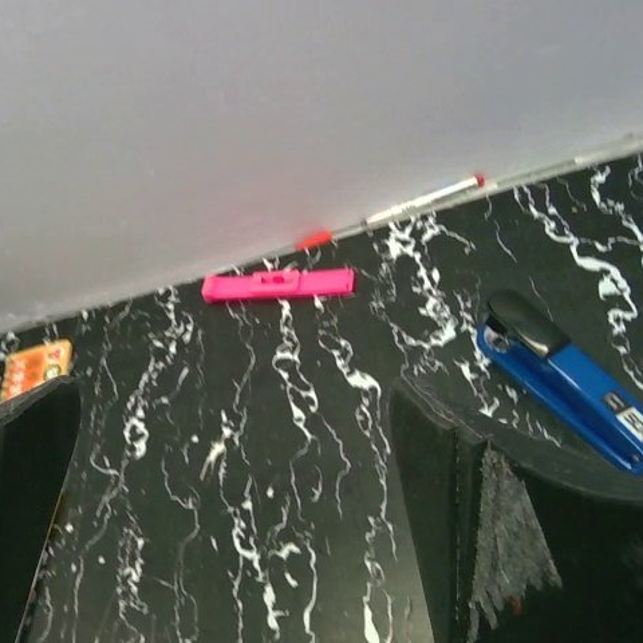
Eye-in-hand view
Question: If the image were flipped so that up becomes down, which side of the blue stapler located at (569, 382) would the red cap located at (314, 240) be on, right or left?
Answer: Left

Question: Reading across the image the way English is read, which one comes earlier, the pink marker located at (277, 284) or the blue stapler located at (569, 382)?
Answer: The pink marker

